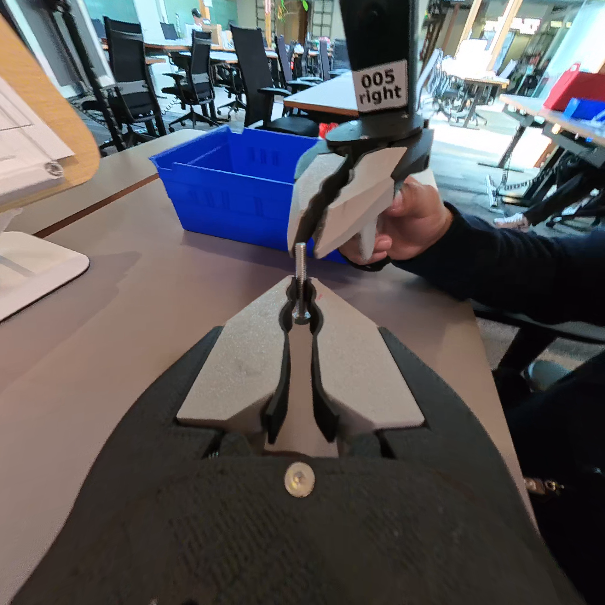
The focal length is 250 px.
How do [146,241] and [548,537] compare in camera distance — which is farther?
[146,241]

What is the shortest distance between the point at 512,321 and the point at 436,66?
6380 millimetres

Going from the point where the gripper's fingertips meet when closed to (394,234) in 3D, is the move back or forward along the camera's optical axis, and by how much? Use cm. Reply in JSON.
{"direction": "forward", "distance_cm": 9.0}

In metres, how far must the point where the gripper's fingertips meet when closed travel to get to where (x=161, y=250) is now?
0.288

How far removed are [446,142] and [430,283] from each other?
199.37 inches

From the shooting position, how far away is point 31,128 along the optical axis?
0.763 feet

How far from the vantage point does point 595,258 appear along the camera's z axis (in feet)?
0.957

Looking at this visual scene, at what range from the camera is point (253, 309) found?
10.5 cm

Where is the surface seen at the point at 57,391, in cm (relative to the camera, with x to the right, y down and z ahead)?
(-20.2, 7.4, 20.9)

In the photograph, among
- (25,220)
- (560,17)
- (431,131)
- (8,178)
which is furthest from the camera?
(560,17)

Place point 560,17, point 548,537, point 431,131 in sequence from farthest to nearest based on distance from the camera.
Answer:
point 560,17, point 548,537, point 431,131

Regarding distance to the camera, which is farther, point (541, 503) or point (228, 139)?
point (228, 139)

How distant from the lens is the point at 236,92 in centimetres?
388.5

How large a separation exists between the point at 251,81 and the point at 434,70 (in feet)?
15.999

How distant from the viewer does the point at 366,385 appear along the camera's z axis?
0.073 meters

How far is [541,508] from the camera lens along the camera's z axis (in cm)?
24.9

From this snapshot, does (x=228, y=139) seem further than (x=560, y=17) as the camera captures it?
No

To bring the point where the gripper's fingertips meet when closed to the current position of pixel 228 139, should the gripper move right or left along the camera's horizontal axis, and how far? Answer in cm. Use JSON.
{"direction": "left", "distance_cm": 13.5}

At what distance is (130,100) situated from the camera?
234.1 cm

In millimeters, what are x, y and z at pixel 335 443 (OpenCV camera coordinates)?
(26, 109, 197)

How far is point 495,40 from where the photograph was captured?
4.665m

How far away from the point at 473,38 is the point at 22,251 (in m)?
7.792

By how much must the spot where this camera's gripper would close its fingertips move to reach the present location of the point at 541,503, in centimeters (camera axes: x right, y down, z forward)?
(23.7, 21.3, 9.8)

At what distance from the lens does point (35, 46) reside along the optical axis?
0.535 meters

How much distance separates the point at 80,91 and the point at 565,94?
3.333 m

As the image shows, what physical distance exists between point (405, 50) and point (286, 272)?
23.2 cm

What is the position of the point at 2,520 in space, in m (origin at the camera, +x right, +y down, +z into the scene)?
(-0.182, 0.132, 0.154)
